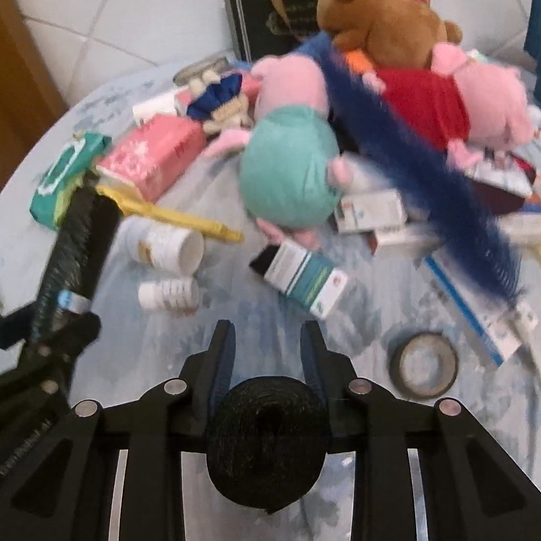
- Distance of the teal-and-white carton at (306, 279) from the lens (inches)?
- The camera is 8.6 inches from the teal-and-white carton at (306, 279).
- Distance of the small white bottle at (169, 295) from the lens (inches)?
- The camera is 9.5 inches from the small white bottle at (169, 295).
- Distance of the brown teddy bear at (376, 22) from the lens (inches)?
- The camera is 10.3 inches from the brown teddy bear at (376, 22).
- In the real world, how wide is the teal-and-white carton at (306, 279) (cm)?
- Somewhere near 4.1 centimeters.
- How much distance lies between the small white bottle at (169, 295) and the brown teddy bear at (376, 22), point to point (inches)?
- About 14.7 inches apart.
